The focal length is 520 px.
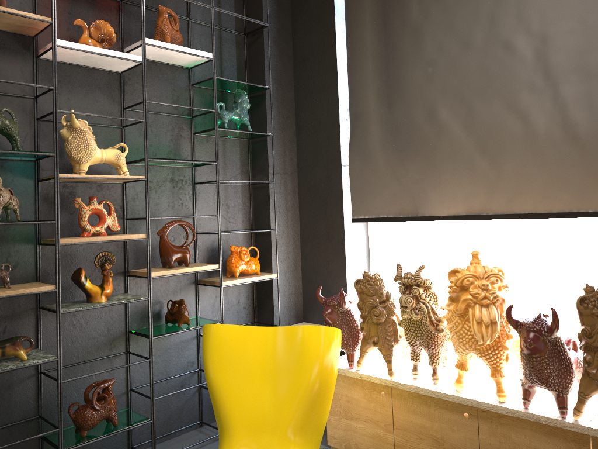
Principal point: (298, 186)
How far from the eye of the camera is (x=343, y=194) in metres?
3.64

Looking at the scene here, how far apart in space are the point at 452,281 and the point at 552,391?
569 millimetres

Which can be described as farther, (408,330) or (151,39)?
(151,39)

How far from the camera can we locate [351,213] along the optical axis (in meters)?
3.69

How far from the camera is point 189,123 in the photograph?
3.49 metres

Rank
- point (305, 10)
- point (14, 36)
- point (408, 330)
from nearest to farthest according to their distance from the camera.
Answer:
point (408, 330)
point (14, 36)
point (305, 10)

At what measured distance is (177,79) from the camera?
3.45m

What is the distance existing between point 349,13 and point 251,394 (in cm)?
258

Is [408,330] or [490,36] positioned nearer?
[408,330]

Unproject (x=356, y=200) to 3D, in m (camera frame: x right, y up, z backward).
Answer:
(0.40, -0.09, -3.55)

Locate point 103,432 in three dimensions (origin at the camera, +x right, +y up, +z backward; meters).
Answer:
(-1.03, -1.29, -2.72)

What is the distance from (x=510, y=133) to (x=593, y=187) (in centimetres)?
50

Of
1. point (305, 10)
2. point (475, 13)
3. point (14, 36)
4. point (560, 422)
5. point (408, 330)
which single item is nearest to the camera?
point (560, 422)

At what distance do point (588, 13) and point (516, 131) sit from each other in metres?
0.66

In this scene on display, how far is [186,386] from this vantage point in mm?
3347

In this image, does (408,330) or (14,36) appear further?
(14,36)

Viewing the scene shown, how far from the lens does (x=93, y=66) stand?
3.02 m

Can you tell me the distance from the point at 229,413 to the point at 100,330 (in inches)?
44.7

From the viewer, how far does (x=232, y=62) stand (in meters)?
3.80

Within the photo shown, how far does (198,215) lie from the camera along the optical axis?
350 cm

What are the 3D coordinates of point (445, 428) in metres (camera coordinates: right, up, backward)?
(0.68, -1.12, -2.41)

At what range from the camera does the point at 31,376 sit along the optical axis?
269 cm

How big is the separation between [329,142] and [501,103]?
1.26 metres
